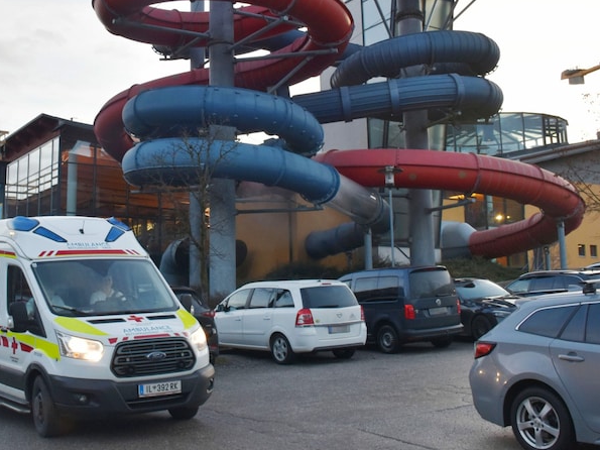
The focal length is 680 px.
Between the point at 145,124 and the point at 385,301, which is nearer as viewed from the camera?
the point at 385,301

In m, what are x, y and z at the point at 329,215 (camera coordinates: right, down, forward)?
(1.40, -0.46, 32.61)

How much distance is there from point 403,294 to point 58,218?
841 cm

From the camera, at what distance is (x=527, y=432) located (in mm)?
6377

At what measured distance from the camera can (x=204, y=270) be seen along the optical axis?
15.8m

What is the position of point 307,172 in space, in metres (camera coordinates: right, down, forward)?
(0.23, -1.71, 21.96)

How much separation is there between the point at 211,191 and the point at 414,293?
9747mm

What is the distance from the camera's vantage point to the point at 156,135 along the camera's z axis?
2231cm

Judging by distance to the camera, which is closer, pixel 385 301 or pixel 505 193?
pixel 385 301

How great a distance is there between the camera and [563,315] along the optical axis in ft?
21.0

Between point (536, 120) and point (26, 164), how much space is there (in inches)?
1875

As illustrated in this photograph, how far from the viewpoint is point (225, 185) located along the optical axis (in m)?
23.7

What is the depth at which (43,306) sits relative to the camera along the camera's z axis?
7.77 metres

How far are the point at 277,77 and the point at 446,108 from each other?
7167 mm

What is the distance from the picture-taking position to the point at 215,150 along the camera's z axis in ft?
64.6

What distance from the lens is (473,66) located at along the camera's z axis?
1155 inches

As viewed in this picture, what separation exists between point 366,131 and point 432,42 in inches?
504

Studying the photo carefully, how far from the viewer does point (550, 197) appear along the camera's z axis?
93.9 feet

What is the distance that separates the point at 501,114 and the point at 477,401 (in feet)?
199

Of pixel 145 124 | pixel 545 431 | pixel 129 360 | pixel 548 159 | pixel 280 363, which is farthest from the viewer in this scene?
pixel 548 159

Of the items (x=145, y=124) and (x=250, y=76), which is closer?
(x=145, y=124)

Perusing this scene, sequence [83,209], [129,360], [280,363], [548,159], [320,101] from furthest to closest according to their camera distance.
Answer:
[548,159] → [83,209] → [320,101] → [280,363] → [129,360]

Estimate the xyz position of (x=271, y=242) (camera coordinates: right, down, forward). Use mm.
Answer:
(-1283, 802, 30897)
